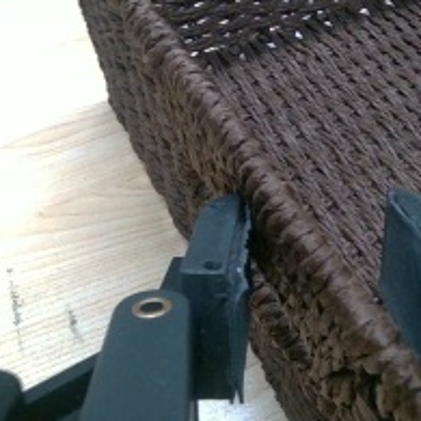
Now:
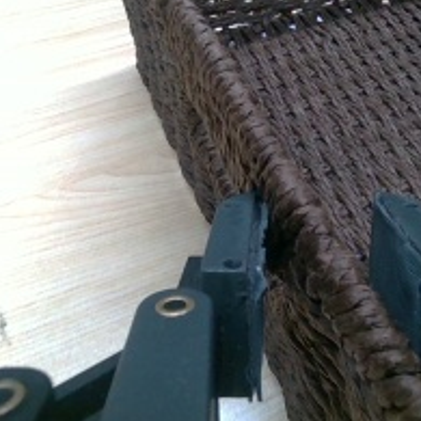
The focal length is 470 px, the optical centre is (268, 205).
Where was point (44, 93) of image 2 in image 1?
[91, 92]
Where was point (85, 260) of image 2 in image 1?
[149, 257]
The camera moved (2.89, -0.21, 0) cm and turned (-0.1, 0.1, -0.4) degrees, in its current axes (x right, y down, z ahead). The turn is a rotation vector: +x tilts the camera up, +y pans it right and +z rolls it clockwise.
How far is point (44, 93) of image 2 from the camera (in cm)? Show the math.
Same point in image 1: (91, 92)
Lens distortion: small
Without the rotation = (91, 92) rotated by (0.1, -0.1, 0.4) degrees = (91, 90)
Disparity in x = 91 − 44 = 47 px
Pixels from centre = 91 − 268 = -177 px
Depth = (focal length × move right − pixels from centre × move ahead) ÷ disparity = (470 × 2.89 − (-177) × 0) ÷ 47 = (1358.3 − 0) ÷ 47 = 1358.3 ÷ 47 = 28.9 cm
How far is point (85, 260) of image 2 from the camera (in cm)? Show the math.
Same point in image 1: (149, 257)
Lens distortion: small
Without the rotation = (149, 257) rotated by (0.1, -0.1, 0.4) degrees = (148, 255)
Disparity in x = 148 − 85 = 63 px
Pixels from centre = 148 − 268 = -120 px
Depth = (focal length × move right − pixels from centre × move ahead) ÷ disparity = (470 × 2.89 − (-120) × 0) ÷ 63 = (1358.3 − 0) ÷ 63 = 1358.3 ÷ 63 = 21.6 cm
